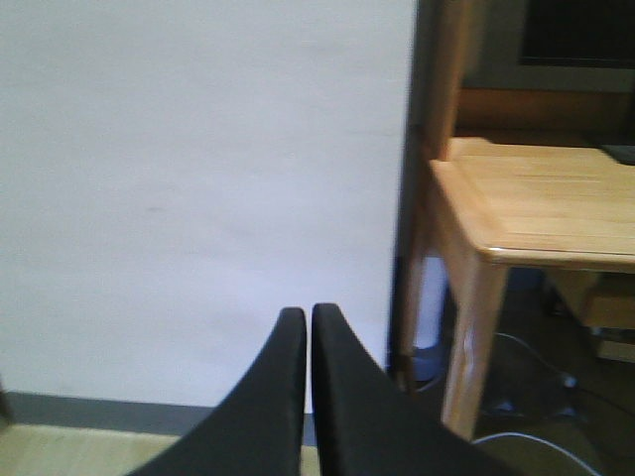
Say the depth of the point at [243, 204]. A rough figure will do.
roughly 89 centimeters
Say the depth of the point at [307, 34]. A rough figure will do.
roughly 76 centimeters
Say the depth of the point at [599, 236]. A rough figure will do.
roughly 61 centimeters
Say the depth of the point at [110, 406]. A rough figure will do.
roughly 114 centimeters
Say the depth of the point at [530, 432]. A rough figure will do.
roughly 125 centimeters
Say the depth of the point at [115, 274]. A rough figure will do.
roughly 98 centimeters
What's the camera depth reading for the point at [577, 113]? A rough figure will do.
roughly 101 centimeters
